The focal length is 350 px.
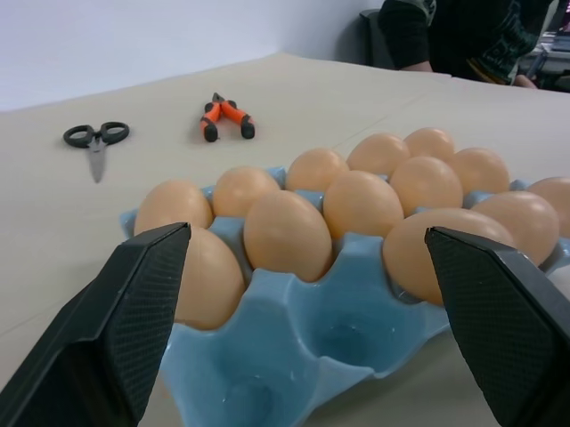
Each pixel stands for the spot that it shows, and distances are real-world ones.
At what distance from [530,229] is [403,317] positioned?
0.07 metres

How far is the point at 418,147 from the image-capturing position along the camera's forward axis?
9.11 inches

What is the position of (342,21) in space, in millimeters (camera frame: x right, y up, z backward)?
(162, 514, -922)

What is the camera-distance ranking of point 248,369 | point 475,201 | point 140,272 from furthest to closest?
point 475,201, point 248,369, point 140,272

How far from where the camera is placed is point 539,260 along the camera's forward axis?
157 millimetres

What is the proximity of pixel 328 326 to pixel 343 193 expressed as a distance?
0.07m

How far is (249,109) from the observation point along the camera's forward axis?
1.566ft

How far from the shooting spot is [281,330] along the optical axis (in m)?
0.13

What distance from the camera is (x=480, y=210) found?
0.543ft

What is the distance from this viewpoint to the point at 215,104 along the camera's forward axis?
435 mm

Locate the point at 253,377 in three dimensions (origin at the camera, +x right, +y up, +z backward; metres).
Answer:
(-0.010, -0.062, -0.133)

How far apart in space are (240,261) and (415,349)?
8.0cm

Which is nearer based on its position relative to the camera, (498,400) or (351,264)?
(498,400)

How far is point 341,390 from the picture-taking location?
0.11 meters

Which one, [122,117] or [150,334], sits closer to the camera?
[150,334]

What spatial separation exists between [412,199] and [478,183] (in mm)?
49

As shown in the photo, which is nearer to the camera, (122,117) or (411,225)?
(411,225)

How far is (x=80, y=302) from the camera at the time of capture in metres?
0.06

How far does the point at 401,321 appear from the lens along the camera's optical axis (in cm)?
13.9

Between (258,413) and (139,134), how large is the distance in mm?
367

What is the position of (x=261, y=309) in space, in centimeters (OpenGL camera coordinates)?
(-0.7, -3.5, -13.0)

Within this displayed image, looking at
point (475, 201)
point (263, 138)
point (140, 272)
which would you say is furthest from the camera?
point (263, 138)

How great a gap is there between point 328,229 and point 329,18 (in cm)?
88.0
